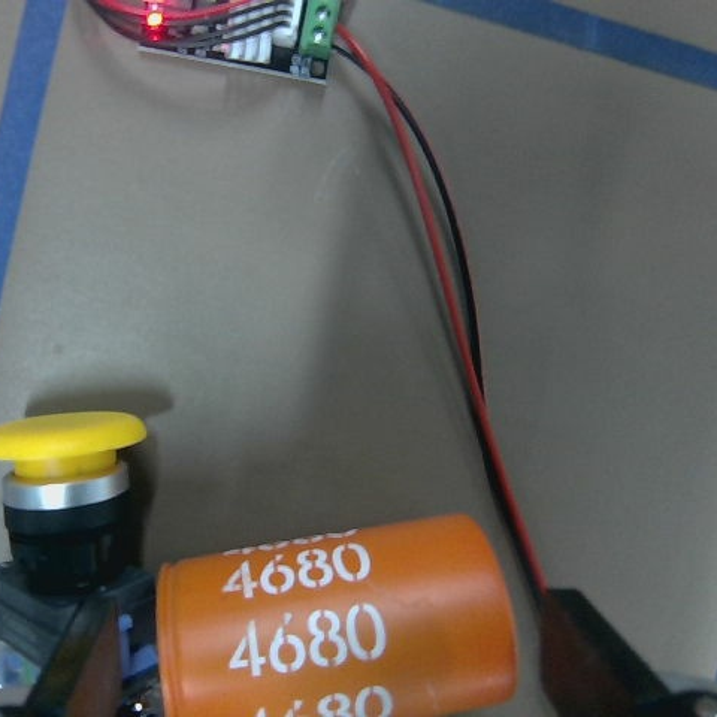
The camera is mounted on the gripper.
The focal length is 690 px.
Q: Where do I need to move, side to side and up and down, to be pointing at the yellow button near (61, 447)?
A: 0.058m to the left / 0.039m up
Q: How far to the side of the end effector does the plain orange cylinder near (387, 620) lie?
A: 0.014m to the right
Q: Where along the depth axis is the yellow button near (61, 447), counting from the camera?
A: 0.152m
